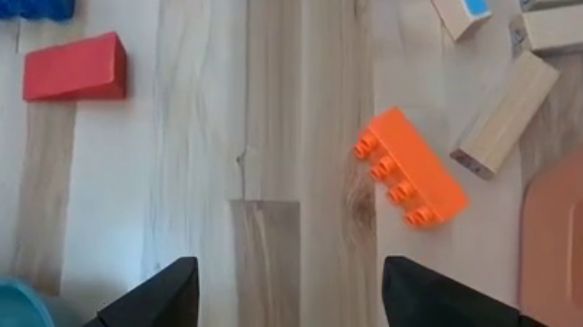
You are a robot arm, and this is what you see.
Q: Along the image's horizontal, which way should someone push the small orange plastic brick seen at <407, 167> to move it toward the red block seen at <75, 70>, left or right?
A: left
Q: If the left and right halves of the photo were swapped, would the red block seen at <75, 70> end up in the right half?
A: yes
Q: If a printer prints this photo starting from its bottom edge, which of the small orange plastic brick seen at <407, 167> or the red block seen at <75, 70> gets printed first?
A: the small orange plastic brick
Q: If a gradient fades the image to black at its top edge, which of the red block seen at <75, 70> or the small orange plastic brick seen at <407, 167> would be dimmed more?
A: the red block
